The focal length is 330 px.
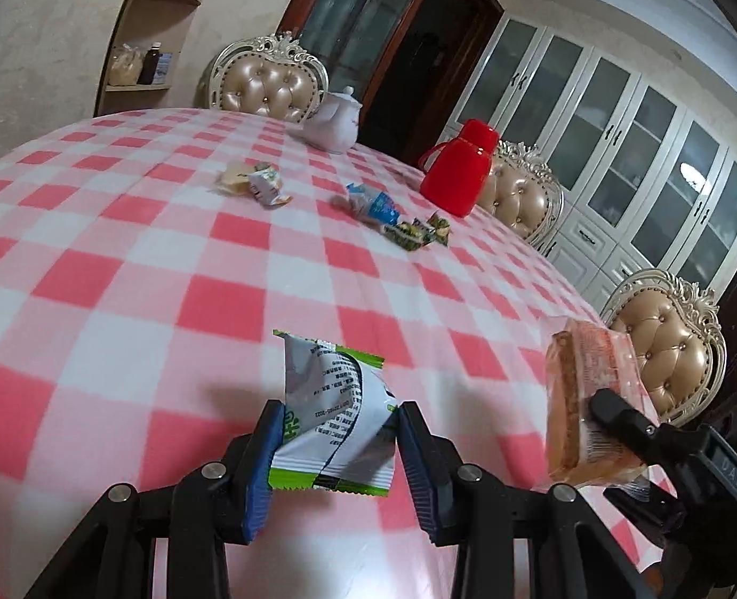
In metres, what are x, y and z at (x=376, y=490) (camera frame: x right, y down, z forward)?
(0.004, 0.068, 0.104)

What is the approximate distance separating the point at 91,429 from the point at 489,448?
227 millimetres

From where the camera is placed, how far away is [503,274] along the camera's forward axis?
1.698 feet

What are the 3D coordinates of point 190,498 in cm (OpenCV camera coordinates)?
(-4.0, 4.6, 5.7)

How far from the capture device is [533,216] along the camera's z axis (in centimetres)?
116.9

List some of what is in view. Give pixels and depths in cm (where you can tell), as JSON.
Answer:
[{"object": "red-and-white checked tablecloth", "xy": [105, 275], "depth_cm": 16.1}, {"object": "white teapot", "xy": [332, 124], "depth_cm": 62.5}, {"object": "blue packet", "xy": [373, 203], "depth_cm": 39.6}, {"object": "red thermos jug", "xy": [458, 171], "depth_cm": 65.7}, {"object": "corner shelf", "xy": [149, 41]}]

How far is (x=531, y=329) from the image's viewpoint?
0.39 metres

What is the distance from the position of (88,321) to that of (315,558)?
16.7cm

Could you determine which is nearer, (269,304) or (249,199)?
(269,304)

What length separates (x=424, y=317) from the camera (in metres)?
0.29

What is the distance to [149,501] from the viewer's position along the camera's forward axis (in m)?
0.06

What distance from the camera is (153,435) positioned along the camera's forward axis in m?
0.11

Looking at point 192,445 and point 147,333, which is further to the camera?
point 147,333

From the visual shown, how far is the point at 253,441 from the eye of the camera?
0.280 feet

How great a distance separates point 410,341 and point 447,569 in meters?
0.17

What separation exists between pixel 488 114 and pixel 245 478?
233.1 cm

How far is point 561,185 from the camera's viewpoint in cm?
167.0

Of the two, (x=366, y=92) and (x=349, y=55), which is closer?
(x=349, y=55)
